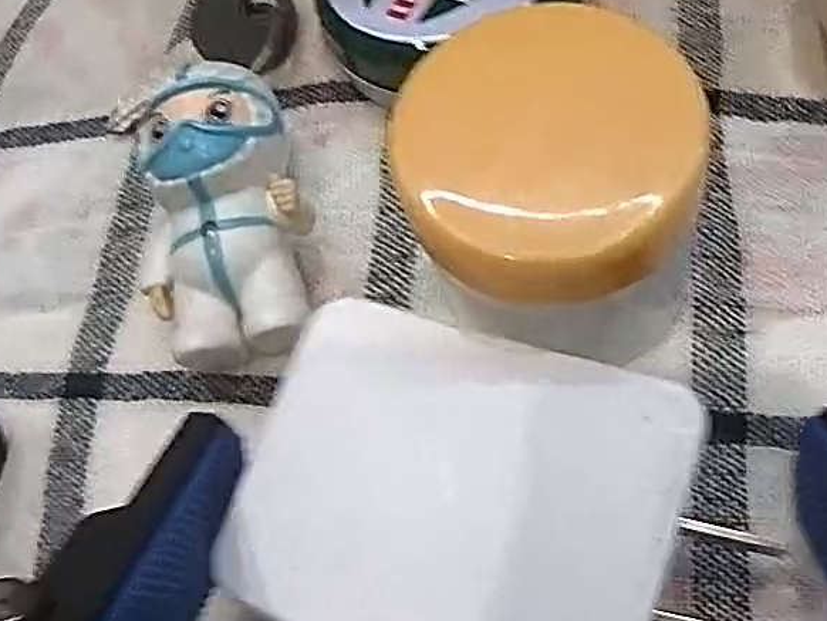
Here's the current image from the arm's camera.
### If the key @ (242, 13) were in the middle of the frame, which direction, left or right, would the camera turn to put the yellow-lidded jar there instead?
Right

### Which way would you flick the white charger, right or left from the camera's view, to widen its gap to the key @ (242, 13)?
Right

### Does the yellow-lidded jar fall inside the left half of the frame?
No

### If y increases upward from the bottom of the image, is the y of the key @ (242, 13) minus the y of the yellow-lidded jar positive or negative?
Positive

